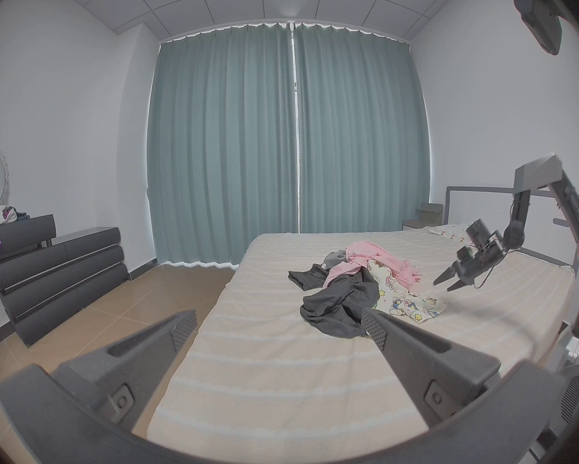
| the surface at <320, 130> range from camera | 1.61 meters |
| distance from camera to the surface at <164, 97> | 1.39 meters |
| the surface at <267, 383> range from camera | 0.28 meters |
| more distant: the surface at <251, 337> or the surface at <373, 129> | the surface at <373, 129> |
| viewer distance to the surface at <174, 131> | 1.50 meters |
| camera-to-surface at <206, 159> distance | 1.61 meters |
